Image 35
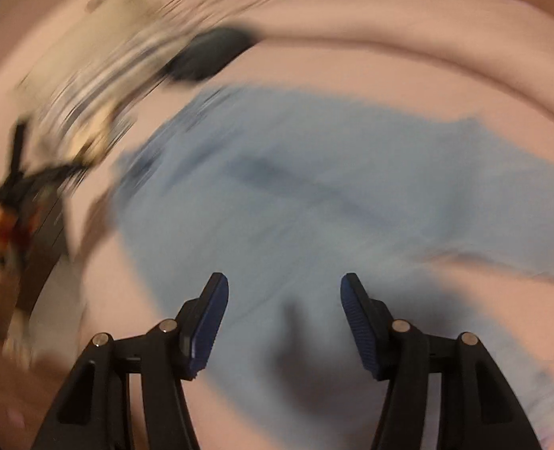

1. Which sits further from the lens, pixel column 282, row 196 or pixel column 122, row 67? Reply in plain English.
pixel column 122, row 67
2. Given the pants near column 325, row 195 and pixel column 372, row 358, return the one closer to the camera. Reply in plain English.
Pixel column 372, row 358, I think.
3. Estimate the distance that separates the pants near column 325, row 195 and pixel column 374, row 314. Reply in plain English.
My estimate is 6.6 inches.
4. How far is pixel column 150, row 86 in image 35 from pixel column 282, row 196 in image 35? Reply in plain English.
Approximately 24.7 inches.
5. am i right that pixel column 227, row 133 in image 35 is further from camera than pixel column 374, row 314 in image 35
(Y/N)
Y
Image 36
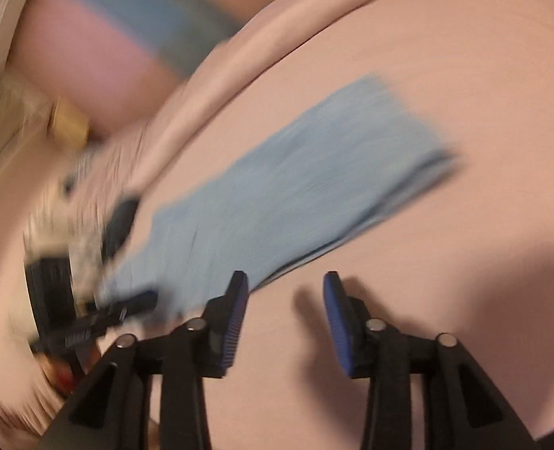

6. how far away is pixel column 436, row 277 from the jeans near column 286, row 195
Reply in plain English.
The distance is about 5.0 inches.
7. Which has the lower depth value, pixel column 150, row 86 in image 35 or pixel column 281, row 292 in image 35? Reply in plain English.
pixel column 281, row 292 in image 35
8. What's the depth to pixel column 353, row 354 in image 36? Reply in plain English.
Maybe 2.6 inches.
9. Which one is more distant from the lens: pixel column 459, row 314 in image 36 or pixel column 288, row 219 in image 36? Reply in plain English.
Pixel column 288, row 219 in image 36, I'd say.
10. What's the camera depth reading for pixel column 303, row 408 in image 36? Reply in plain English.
The camera is 4.6 inches from pixel column 303, row 408 in image 36.
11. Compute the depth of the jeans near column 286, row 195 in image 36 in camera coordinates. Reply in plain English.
The depth is 7.6 inches.
